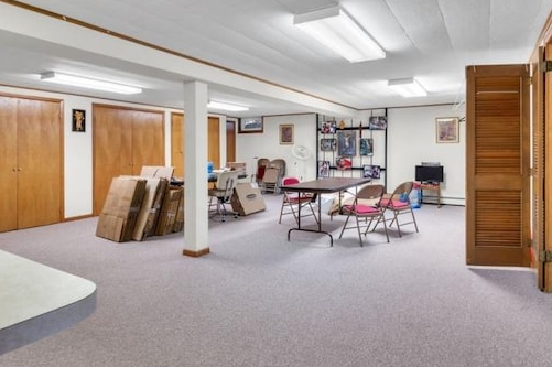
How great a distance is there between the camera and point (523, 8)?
9.30ft

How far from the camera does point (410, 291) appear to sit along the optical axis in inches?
130

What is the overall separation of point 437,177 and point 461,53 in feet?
14.4

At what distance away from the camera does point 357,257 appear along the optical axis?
4.38 meters

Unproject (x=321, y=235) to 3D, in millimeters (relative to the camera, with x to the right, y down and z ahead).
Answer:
(663, 753, 5497)

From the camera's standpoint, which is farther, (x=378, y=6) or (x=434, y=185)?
(x=434, y=185)

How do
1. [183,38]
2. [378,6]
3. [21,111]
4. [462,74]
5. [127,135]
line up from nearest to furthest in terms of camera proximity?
[378,6], [183,38], [462,74], [21,111], [127,135]

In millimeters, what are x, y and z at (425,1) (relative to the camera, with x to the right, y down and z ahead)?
(1110, -1345, 2739)

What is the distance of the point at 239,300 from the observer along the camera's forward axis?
3.17 metres

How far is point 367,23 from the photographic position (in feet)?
10.4

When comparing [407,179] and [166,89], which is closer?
[166,89]

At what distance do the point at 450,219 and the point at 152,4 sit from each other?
587 centimetres

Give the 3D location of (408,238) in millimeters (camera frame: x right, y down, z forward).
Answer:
(1861, 773, 5261)

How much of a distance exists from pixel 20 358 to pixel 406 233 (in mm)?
4782

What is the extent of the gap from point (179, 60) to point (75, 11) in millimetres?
1265

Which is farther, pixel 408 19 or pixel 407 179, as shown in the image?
pixel 407 179

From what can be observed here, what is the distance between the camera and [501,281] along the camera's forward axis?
347 cm

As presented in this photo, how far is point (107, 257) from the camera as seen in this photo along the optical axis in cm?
453

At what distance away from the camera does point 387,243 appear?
502 centimetres

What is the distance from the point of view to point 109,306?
307 cm

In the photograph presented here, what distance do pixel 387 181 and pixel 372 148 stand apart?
2.86 ft

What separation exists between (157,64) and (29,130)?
12.2 feet

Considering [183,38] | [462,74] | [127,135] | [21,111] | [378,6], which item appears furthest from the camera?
[127,135]
